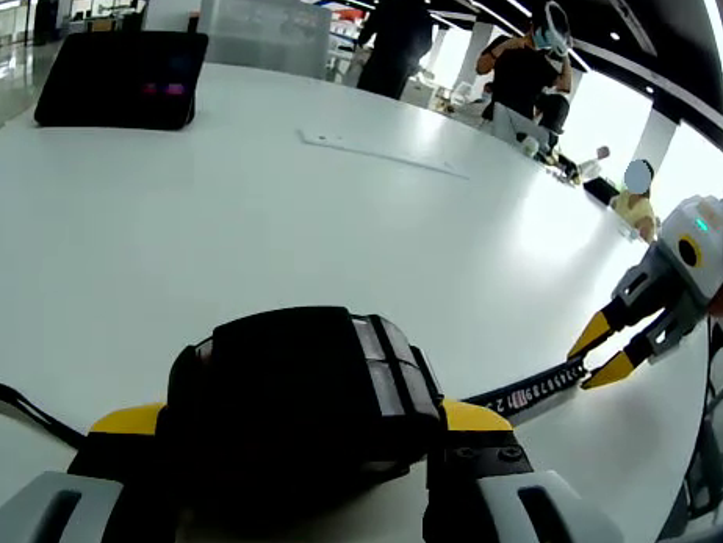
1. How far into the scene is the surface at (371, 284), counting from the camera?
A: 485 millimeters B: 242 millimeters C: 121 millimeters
B
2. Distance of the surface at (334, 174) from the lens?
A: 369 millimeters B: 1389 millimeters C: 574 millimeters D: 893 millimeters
A
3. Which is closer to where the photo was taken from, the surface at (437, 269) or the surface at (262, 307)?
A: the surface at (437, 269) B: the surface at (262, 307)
B
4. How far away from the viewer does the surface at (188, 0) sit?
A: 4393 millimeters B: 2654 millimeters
B
